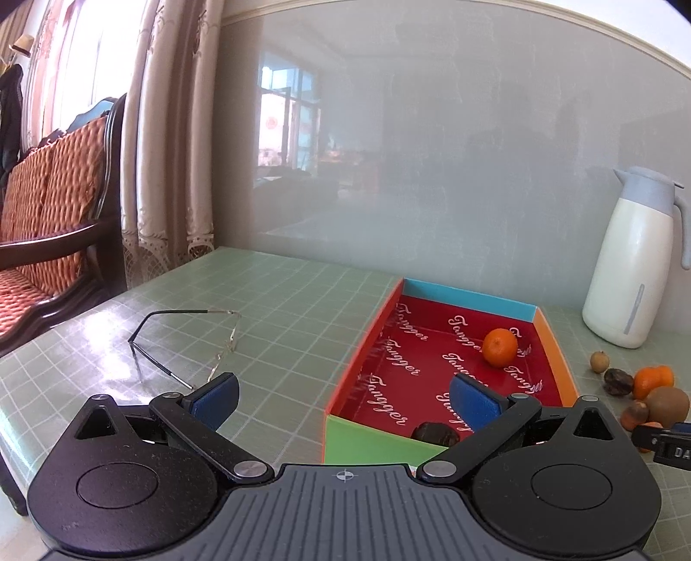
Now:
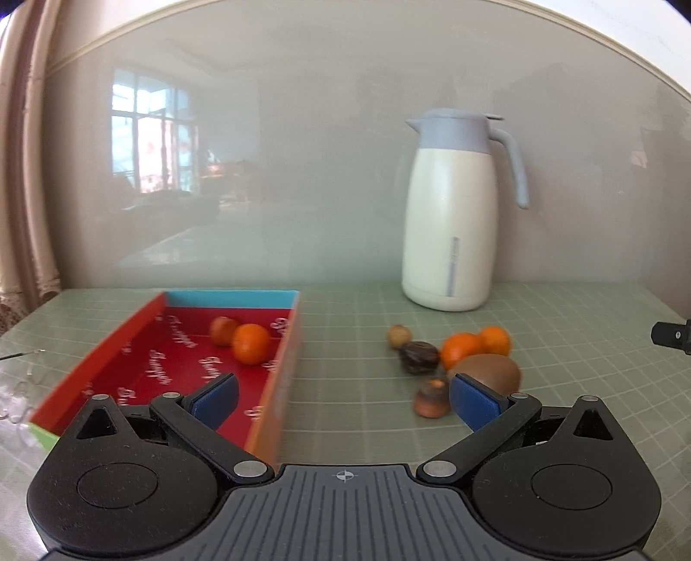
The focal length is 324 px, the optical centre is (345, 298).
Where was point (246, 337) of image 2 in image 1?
[501, 341]
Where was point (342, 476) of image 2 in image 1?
on the gripper
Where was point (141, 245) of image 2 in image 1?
[327, 221]
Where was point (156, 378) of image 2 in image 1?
[401, 367]
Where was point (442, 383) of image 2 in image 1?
[644, 404]
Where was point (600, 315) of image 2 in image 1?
out of view
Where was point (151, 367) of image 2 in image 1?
[390, 354]
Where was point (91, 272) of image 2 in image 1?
[254, 236]
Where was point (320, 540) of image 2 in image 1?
on the gripper
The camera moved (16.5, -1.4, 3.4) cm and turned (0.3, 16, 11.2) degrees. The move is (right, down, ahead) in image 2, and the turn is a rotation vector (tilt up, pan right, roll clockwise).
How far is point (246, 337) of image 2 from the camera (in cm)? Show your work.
Match in image 1: (501, 341)
Lens distortion: too large to triangulate
Depth ≈ 28.9 cm
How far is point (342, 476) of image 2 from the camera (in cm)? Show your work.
Match in image 1: it moves with the camera, so can't triangulate
Depth ≈ 5.9 cm
